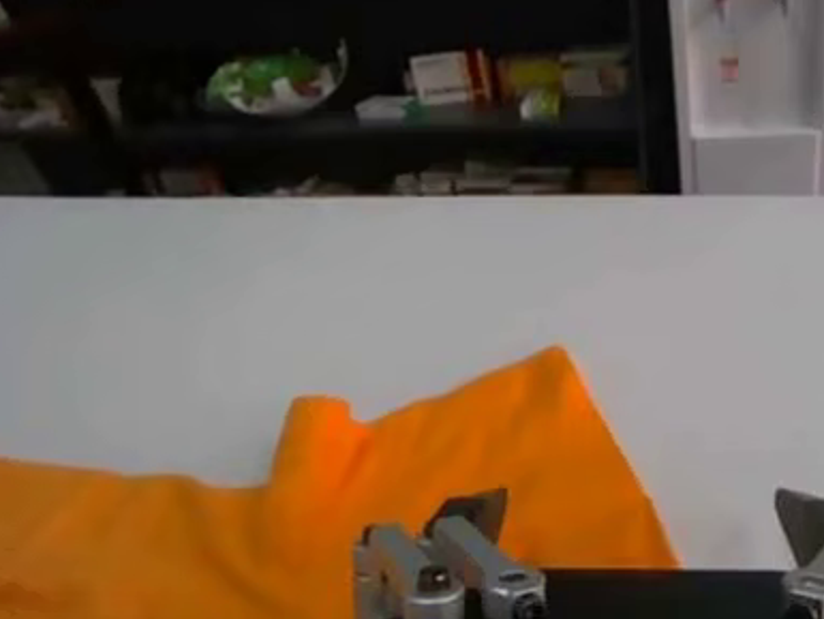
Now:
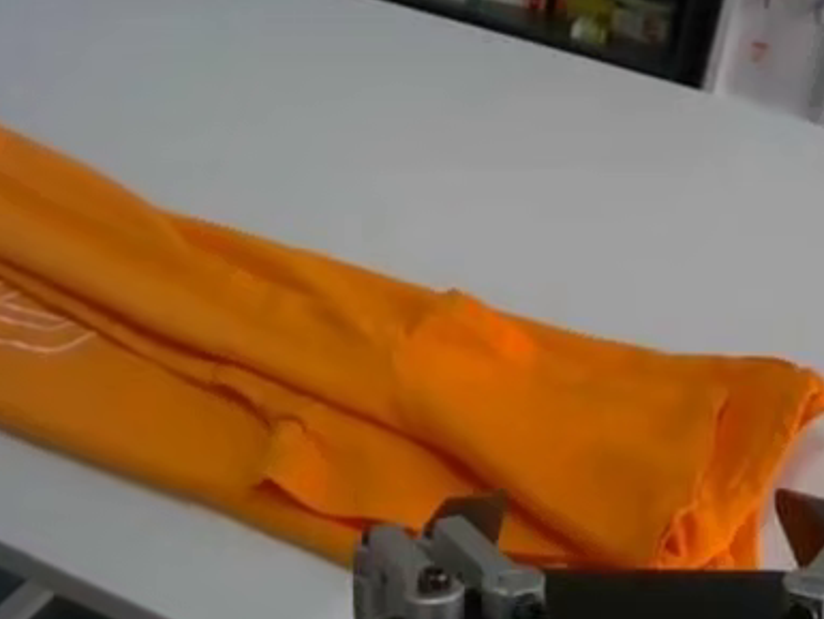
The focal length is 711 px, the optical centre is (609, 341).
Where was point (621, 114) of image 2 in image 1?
[467, 287]
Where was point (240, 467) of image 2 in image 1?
out of view
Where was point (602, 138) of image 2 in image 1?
[425, 351]
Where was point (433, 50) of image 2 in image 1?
[203, 261]
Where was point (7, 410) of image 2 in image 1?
out of view
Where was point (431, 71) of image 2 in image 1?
[184, 304]
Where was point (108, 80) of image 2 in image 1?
out of view
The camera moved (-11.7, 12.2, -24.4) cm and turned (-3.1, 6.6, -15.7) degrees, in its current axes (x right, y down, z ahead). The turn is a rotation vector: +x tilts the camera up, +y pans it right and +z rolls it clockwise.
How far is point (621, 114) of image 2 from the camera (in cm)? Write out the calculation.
In image 1: (467, 287)
Lens distortion: small
Corrected for the turn = (467, 287) rotated by (3.1, -6.6, 15.7) degrees = (405, 197)
Parallax in x = 405 - 621 = -216 px
Pixels from centre = 405 - 609 = -204 px
Depth = (focal length × move right - pixels from centre × move ahead) / parallax = (711 × (-11.7) - (-204) × (-24.4)) / (-216) = (-8318.7 - 4977.6) / (-216) = -13296.3 / (-216) = 61.6 cm
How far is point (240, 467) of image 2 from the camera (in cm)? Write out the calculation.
In image 1: out of view, so can't triangulate
Estimated depth ≈ 28.4 cm
